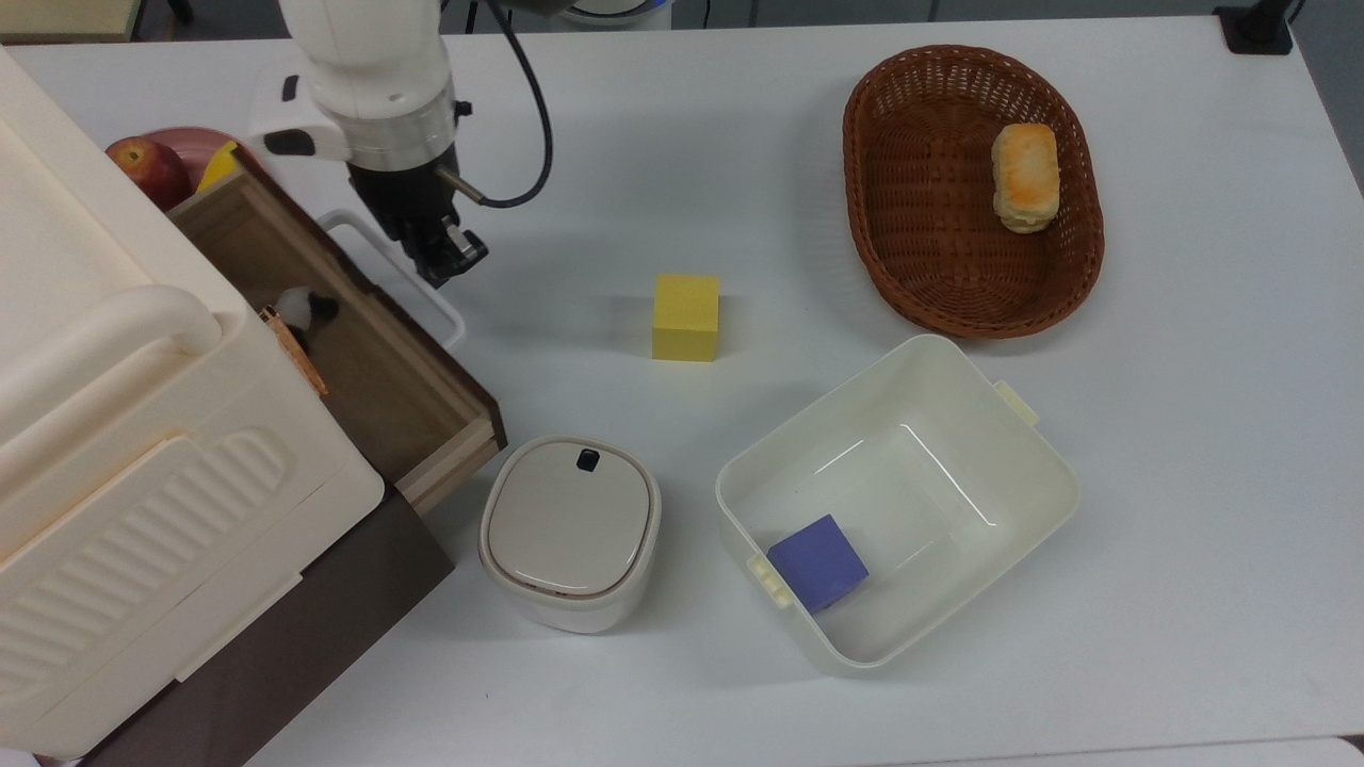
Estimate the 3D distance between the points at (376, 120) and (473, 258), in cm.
14.7
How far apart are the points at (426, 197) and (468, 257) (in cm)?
6.1
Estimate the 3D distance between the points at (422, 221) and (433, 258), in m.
0.056
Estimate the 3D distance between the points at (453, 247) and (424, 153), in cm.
10.6
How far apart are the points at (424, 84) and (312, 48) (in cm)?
6.7
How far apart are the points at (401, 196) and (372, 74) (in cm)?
11.5
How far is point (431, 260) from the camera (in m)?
0.745
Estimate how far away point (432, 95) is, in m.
0.577
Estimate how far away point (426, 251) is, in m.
0.729
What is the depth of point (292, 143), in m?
0.597
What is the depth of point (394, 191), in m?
0.638
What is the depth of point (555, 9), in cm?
59.5
